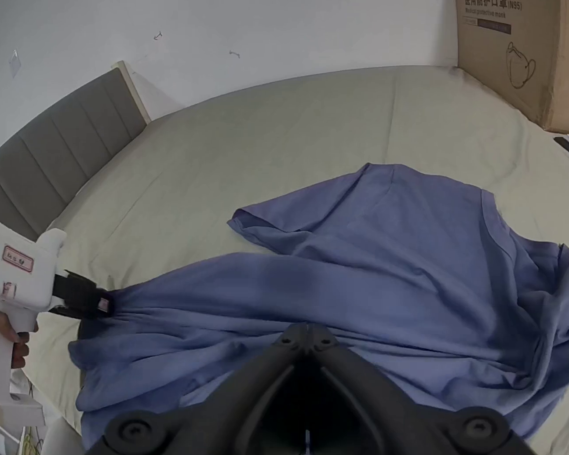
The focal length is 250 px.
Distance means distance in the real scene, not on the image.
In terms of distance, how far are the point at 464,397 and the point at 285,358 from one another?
162 millimetres

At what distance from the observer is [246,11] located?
0.74m

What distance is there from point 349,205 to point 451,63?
966mm

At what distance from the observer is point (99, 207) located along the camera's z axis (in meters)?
0.56

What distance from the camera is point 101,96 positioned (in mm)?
834

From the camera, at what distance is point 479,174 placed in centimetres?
28.7

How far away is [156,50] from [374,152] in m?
1.15

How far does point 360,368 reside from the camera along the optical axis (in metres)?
0.07

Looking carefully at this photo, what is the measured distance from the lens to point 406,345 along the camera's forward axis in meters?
0.17

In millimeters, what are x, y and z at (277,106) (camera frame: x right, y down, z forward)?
(-25, -345, 663)

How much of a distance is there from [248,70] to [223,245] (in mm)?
926

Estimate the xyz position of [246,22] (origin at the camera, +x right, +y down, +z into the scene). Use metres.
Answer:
(-0.172, -0.816, 0.778)

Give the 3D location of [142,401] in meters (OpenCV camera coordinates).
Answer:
(-0.137, 0.163, 0.176)

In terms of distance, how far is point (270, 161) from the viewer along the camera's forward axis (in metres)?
0.44

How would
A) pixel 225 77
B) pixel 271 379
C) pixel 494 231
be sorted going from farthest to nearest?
1. pixel 225 77
2. pixel 494 231
3. pixel 271 379

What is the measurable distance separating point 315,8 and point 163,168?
2.623 ft

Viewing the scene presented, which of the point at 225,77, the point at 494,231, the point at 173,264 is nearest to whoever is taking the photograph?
the point at 494,231

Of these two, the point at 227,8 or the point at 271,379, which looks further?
the point at 227,8

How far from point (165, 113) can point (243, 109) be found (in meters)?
0.67

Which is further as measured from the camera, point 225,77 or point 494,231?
point 225,77

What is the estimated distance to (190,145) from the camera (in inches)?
24.81

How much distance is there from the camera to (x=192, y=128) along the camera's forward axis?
748mm

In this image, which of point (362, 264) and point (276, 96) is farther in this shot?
point (276, 96)
